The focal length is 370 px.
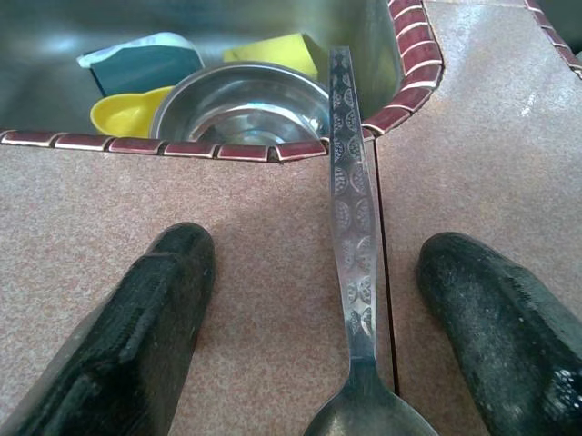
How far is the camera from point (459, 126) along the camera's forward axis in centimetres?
14.2

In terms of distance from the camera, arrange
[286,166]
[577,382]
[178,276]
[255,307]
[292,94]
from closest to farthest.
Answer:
[577,382], [178,276], [255,307], [286,166], [292,94]

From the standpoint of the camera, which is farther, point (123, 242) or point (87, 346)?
point (123, 242)

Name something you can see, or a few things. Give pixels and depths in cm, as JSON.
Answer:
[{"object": "patterned metal spoon", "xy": [351, 255], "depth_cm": 10.2}]

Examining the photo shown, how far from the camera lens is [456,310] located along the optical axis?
0.083 m

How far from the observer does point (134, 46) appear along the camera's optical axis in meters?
0.316

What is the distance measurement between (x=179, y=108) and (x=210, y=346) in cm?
19.6

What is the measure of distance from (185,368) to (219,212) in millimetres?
49

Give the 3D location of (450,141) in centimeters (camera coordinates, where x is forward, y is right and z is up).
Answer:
(13.7, 6.0, 2.9)

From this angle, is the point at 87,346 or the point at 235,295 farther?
the point at 235,295

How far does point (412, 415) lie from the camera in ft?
0.248

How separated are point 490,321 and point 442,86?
0.392 feet

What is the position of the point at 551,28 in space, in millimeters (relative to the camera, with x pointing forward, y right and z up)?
(197, 142, 104)

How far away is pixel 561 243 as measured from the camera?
112 millimetres

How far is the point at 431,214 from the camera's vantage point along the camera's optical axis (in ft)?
0.381

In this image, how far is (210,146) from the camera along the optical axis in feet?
0.430

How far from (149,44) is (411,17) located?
232 millimetres

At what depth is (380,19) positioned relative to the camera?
0.231 meters
